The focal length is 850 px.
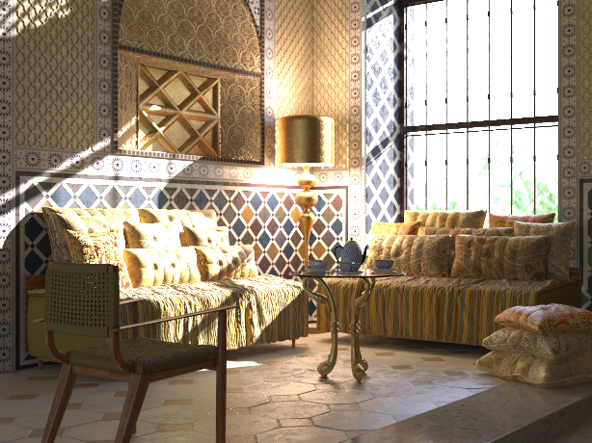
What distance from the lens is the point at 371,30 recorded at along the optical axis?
11777mm

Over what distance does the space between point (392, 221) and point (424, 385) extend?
497 cm

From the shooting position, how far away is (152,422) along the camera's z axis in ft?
20.5

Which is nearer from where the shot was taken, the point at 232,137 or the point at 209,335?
the point at 209,335

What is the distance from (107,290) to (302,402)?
2460mm

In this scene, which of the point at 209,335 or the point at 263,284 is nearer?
the point at 209,335

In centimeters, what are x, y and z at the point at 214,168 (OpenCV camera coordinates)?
(-100, -66, 1062)

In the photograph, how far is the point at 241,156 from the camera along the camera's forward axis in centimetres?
1117

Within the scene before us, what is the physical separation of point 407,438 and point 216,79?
6.50m

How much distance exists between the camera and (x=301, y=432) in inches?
230

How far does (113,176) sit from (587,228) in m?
5.36

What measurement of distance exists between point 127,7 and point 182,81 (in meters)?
1.31

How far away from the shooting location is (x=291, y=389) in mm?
7355

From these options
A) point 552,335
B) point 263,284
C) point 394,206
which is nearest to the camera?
point 552,335

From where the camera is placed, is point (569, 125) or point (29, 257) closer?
point (29, 257)

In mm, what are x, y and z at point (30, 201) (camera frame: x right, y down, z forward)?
(-2613, -195, 8642)

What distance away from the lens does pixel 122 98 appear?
962cm

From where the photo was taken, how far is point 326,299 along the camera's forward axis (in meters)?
7.83

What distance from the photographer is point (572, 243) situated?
9723mm

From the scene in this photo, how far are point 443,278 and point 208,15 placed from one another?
14.0 ft

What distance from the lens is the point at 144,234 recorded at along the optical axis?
9.07m

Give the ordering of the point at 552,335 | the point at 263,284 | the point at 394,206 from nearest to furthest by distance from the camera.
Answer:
the point at 552,335, the point at 263,284, the point at 394,206

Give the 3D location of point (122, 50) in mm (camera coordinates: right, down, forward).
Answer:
(-1896, -1883, 9555)
